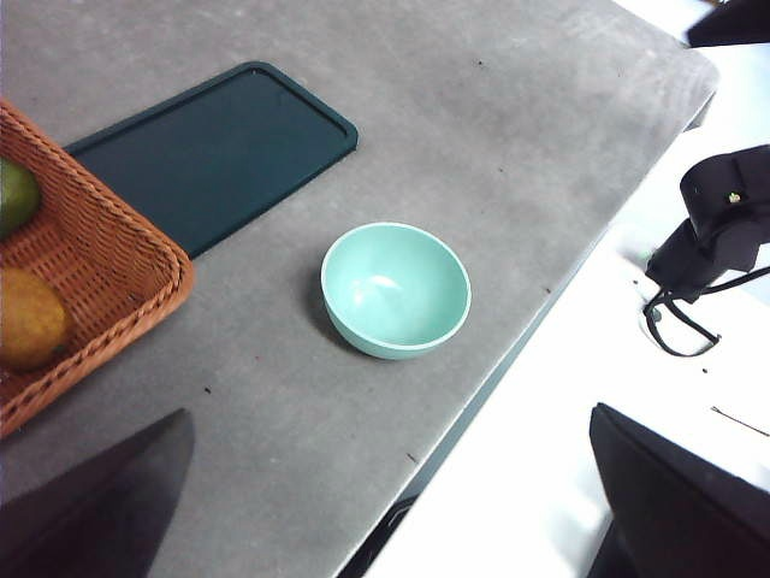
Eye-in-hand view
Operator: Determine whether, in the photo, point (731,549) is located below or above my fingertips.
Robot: below
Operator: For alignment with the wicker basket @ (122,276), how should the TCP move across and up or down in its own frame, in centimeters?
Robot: left by 20.7 cm, down by 6.5 cm
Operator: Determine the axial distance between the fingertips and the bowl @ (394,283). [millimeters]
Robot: 354 mm
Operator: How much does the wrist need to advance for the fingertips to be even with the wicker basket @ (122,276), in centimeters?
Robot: 28.9 cm
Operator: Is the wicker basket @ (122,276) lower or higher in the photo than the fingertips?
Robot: higher
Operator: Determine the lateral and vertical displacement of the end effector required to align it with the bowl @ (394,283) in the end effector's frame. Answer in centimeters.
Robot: left by 0.1 cm, down by 9.5 cm
